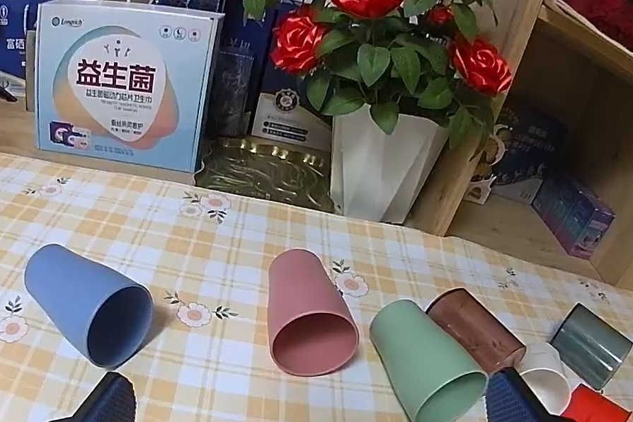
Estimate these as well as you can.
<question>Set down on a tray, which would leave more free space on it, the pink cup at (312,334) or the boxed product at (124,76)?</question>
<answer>the pink cup</answer>
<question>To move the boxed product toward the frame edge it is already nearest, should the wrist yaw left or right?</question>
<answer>right</answer>
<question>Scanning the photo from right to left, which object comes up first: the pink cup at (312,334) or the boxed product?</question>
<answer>the pink cup</answer>
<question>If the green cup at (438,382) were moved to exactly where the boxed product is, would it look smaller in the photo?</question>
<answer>yes</answer>
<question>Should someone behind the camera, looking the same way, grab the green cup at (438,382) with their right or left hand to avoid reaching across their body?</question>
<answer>right</answer>
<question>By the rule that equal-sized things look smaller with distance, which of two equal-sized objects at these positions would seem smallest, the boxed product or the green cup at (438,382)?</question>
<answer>the boxed product</answer>
